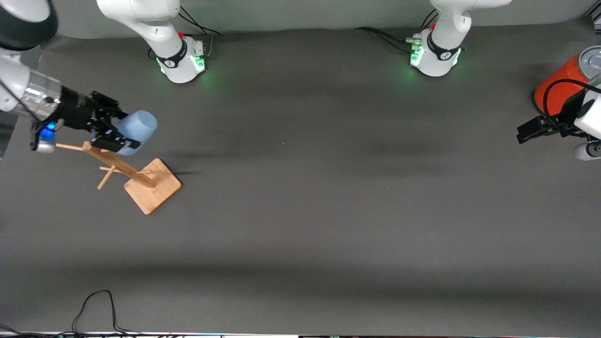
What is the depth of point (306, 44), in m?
1.295
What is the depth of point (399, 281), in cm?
96.6
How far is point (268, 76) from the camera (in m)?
1.248
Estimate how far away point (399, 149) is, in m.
1.123
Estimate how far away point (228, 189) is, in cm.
110.0
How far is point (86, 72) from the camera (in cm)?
131.3
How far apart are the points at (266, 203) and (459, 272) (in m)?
0.663
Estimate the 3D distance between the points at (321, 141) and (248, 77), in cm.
41.5
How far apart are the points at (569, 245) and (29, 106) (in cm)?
144.1
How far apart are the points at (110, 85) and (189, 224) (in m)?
0.718
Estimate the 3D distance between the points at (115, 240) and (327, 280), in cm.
73.1
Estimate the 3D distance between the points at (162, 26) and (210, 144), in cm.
43.6
